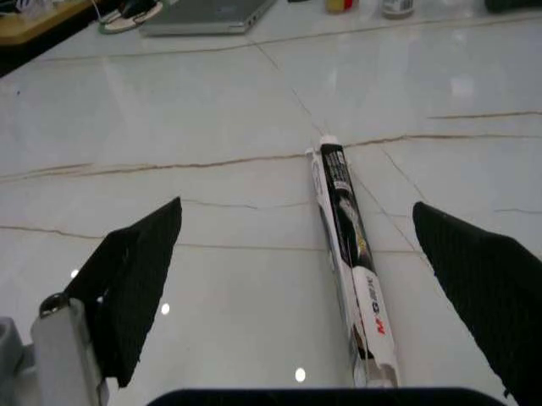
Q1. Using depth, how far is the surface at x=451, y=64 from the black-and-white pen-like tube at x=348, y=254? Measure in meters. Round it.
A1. They're about 0.32 m apart.

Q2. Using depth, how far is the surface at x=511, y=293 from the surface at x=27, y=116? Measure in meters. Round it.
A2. They're about 0.72 m apart.

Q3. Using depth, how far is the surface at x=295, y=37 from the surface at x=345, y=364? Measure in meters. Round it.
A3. They're about 0.47 m apart.

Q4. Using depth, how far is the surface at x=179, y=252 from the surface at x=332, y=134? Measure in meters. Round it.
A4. They're about 0.20 m apart.

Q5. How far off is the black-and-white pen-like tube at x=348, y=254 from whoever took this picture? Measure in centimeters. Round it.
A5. It's roughly 19 cm from the lens.

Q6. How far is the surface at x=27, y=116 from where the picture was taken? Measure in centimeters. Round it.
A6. I'd estimate 53 cm.

